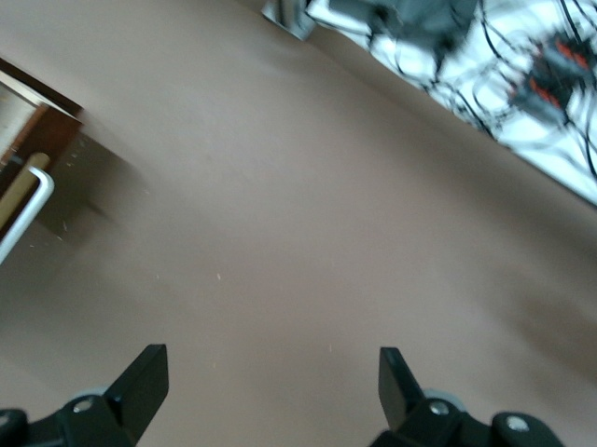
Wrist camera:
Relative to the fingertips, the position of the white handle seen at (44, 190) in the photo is higher.
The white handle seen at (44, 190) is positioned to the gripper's left.
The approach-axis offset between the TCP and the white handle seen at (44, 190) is 30.7 cm.
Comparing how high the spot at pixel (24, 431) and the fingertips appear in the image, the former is lower.
